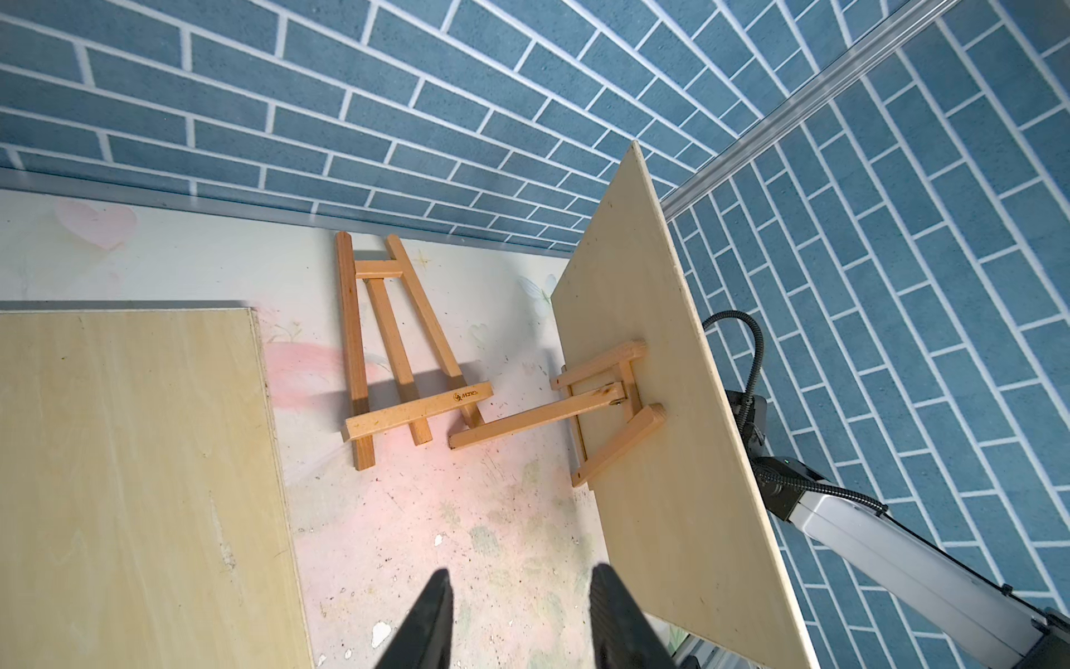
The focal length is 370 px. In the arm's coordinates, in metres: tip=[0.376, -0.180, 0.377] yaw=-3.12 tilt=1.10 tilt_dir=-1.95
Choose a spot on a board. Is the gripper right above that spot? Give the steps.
Board: at (696, 561)
Spot straight below the gripper: (288, 574)
Error right in the image ~ 0.298 m
Error up in the image ~ 0.009 m
Image right, in the arm's axes = (cos(yaw), sin(yaw)) = (cos(-3.12), sin(-3.12)) = (-1.000, -0.022)
Image up, in the arm's axes = (-sin(yaw), cos(yaw)) = (0.022, -1.000)
Move = error right * image right + error up * image up = 0.298 * (-1.000, -0.022) + 0.009 * (0.022, -1.000) = (-0.298, -0.016) m
New position = tip + move = (0.376, -0.180) + (-0.298, -0.016) = (0.078, -0.196) m
Length of the move = sqrt((-0.298)**2 + (-0.016)**2) = 0.298 m
Lined up (within 0.02 m)? 0.298 >= 0.02, so no
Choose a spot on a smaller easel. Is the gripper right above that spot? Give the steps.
Smaller easel: at (614, 393)
Spot straight below the gripper: (288, 574)
Error right in the image ~ 0.251 m
Error up in the image ~ 0.165 m
Image right, in the arm's axes = (cos(yaw), sin(yaw)) = (cos(-3.12), sin(-3.12)) = (-1.000, -0.022)
Image up, in the arm's axes = (-sin(yaw), cos(yaw)) = (0.022, -1.000)
Move = error right * image right + error up * image up = 0.251 * (-1.000, -0.022) + 0.165 * (0.022, -1.000) = (-0.247, -0.171) m
New position = tip + move = (0.376, -0.180) + (-0.247, -0.171) = (0.129, -0.351) m
Length of the move = sqrt((-0.247)**2 + (-0.171)**2) = 0.300 m
Lined up (within 0.02 m)? 0.300 >= 0.02, so no
